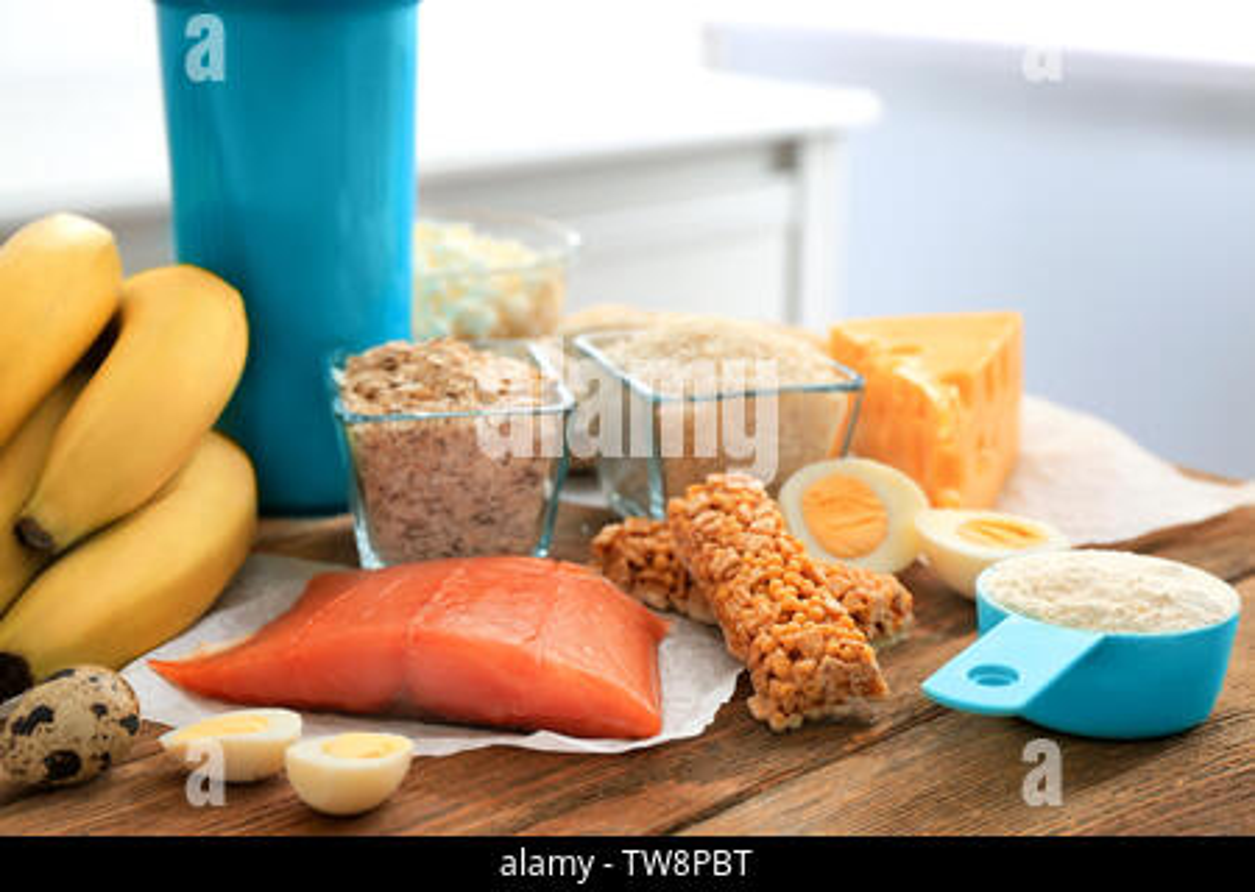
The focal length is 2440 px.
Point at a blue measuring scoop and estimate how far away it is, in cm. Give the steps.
Pixel: (1086, 675)
Opposite edges: (938, 670), (1222, 681)
Apparent span = √((1222 - 938)² + (681 - 670)²) = 284 px
Actual span ≈ 8.8 cm
Depth = focal length × actual span / apparent span = 2440 × 8.8 / 284 = 75.6 cm
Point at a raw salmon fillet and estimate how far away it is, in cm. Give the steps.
Pixel: (455, 648)
Opposite edges: (149, 664), (656, 648)
Apparent span = √((656 - 149)² + (664 - 648)²) = 507 px
Actual span ≈ 16.2 cm
Depth = focal length × actual span / apparent span = 2440 × 16.2 / 507 = 78.0 cm
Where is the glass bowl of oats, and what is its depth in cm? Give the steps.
Pixel: (706, 408)
Opposite edges: (575, 419), (860, 391)
Apparent span = √((860 - 575)² + (419 - 391)²) = 286 px
Actual span ≈ 10.7 cm
Depth = focal length × actual span / apparent span = 2440 × 10.7 / 286 = 91.3 cm
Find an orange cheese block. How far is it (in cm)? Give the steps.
Pixel: (941, 400)
Opposite edges: (891, 319), (997, 497)
Apparent span = √((997 - 891)² + (497 - 319)²) = 207 px
Actual span ≈ 8.2 cm
Depth = focal length × actual span / apparent span = 2440 × 8.2 / 207 = 96.7 cm
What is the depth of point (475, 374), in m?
0.874
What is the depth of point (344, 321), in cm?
93.6
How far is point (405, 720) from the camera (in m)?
0.777
